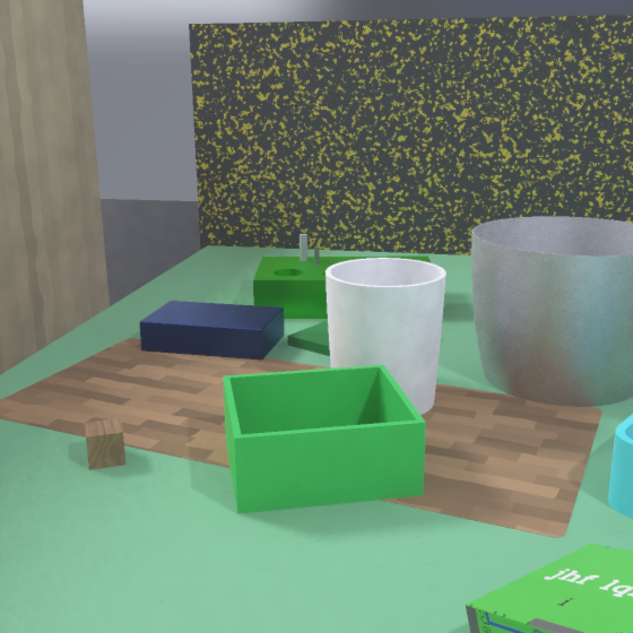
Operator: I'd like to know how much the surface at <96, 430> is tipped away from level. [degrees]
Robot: 1
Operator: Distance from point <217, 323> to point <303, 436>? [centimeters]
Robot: 29
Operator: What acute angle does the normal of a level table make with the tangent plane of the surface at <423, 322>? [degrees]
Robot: 3
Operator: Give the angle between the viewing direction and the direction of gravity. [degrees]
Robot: 73
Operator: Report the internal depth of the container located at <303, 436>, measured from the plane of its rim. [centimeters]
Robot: 5
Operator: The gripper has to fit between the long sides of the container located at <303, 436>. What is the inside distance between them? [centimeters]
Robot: 9
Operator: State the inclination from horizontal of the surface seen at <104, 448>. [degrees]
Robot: 90
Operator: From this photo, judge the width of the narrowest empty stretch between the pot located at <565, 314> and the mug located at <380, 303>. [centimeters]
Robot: 4
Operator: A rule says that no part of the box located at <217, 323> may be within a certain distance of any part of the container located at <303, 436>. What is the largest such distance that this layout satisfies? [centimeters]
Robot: 16
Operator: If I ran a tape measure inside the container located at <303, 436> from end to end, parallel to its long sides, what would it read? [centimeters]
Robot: 11
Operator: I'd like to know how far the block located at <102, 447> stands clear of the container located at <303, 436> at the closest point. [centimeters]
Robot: 7
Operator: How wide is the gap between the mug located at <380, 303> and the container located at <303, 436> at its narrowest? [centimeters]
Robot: 1
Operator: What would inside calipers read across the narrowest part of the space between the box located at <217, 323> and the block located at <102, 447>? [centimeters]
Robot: 20
